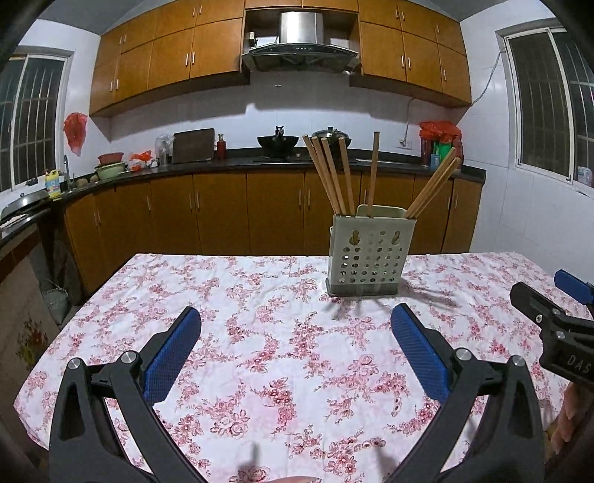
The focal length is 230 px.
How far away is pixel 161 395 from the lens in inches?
2.50

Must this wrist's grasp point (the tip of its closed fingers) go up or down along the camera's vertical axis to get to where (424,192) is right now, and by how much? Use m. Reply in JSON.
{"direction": "up", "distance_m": 0.107}

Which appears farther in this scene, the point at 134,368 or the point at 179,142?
the point at 179,142

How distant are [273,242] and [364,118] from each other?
53.60 inches

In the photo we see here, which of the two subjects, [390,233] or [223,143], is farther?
[223,143]

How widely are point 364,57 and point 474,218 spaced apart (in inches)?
63.99

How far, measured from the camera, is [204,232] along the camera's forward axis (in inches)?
61.59

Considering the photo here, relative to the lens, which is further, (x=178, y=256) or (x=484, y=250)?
(x=484, y=250)

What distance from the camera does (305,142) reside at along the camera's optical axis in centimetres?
25.8

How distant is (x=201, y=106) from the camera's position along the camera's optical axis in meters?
1.702

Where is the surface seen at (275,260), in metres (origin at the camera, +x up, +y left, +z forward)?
(-0.041, 0.045, 0.495)

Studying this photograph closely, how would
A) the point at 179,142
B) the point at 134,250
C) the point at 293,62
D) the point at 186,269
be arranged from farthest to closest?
the point at 179,142
the point at 134,250
the point at 293,62
the point at 186,269

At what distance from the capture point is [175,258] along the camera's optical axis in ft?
1.608

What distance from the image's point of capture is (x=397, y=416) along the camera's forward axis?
17.1 centimetres

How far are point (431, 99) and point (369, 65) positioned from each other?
0.784 metres

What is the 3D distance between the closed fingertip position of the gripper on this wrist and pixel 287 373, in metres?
0.161

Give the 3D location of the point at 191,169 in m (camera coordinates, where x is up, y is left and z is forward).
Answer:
(0.485, 0.711, 1.392)

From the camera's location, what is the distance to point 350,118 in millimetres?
1791

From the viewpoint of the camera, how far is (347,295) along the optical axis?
1.254 ft

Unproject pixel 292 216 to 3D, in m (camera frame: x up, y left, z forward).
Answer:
(0.166, 0.027, 1.542)

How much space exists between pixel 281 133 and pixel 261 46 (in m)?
0.703

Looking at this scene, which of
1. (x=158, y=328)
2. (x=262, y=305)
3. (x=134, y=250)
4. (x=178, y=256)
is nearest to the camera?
(x=158, y=328)

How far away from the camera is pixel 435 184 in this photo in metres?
0.280

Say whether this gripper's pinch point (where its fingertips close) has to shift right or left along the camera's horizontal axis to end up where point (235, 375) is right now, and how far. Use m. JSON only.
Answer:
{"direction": "left", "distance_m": 0.071}

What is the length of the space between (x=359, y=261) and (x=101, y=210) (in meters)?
1.815

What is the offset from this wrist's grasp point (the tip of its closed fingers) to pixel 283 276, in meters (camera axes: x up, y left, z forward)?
(-0.032, 0.024, 0.308)

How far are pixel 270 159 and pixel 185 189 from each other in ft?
2.095
